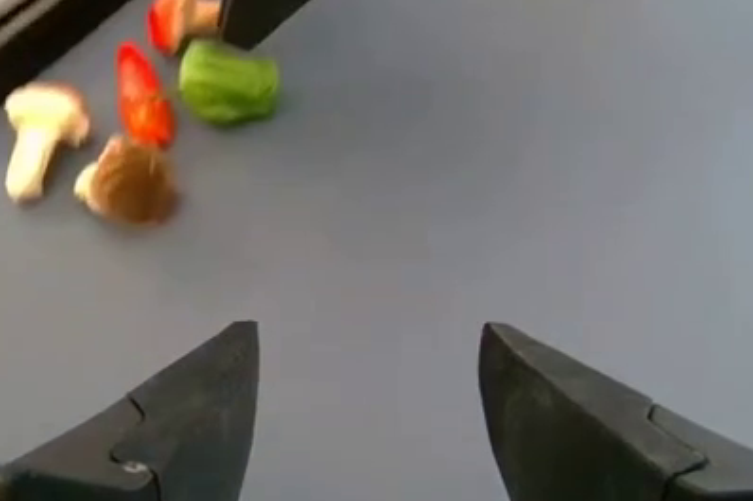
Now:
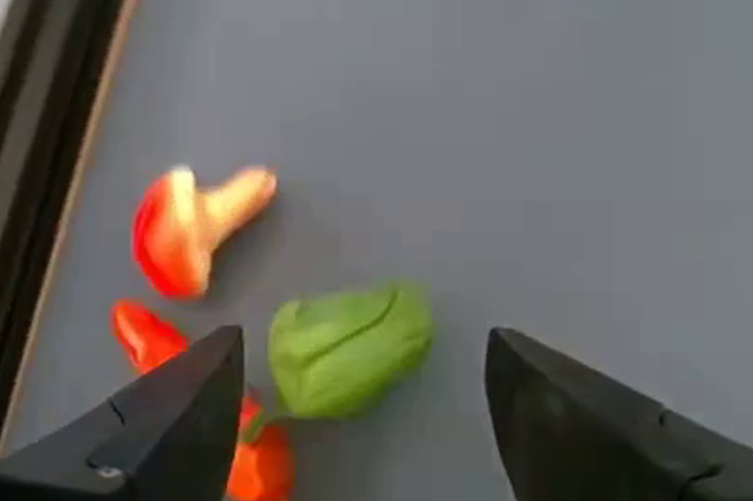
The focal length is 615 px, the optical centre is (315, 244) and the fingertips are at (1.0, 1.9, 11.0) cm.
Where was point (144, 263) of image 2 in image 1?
[152, 25]
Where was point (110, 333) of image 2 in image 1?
[115, 62]
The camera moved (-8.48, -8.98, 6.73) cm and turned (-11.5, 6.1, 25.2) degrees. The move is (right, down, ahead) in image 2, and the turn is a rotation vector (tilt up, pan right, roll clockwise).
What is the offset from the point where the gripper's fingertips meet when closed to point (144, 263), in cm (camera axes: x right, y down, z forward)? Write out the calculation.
Match in image 1: (152, 25)
Lens distortion: small
Without the rotation = (152, 25) rotated by (11.5, -6.1, -25.2) degrees = (-55, -14)
Parallax in y = -14 − 263 = -277 px
Pixels from centre = -14 − 244 = -258 px
Depth = (focal length × move down − pixels from centre × move ahead) / parallax = (615 × (-8.98) − (-258) × 6.73) / (-277) = (-5522.7 − (-1736.34)) / (-277) = -3786.36 / (-277) = 13.7 cm
Right of the camera = (x − centre x) × depth / focal length = (144 − 315) × 13.7 / 615 = -3.8 cm
Down from the camera = (y − centre y) × depth / focal length = (263 − 244) × 13.7 / 615 = 0.4 cm
From the fingertips = (right, down, depth) − fingertips = (-3.8, 0.4, 13.7) − (1.0, 1.9, 11.0) = (-4.8, -1.5, 2.7) cm
Between the fingers? no
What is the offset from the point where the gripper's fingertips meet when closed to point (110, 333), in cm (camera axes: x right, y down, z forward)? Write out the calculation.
Match in image 1: (115, 62)
Lens distortion: small
Without the rotation = (115, 62) rotated by (11.5, -6.1, -25.2) degrees = (-71, 43)
Parallax in y = 43 − 333 = -290 px
Pixels from centre = 43 − 244 = -201 px
Depth = (focal length × move down − pixels from centre × move ahead) / parallax = (615 × (-8.98) − (-201) × 6.73) / (-290) = (-5522.7 − (-1352.73)) / (-290) = -4169.97 / (-290) = 14.4 cm
Right of the camera = (x − centre x) × depth / focal length = (110 − 315) × 14.4 / 615 = -4.8 cm
Down from the camera = (y − centre y) × depth / focal length = (333 − 244) × 14.4 / 615 = 2.1 cm
From the fingertips = (right, down, depth) − fingertips = (-4.8, 2.1, 14.4) − (1.0, 1.9, 11.0) = (-5.8, 0.2, 3.4) cm
Between the fingers? no
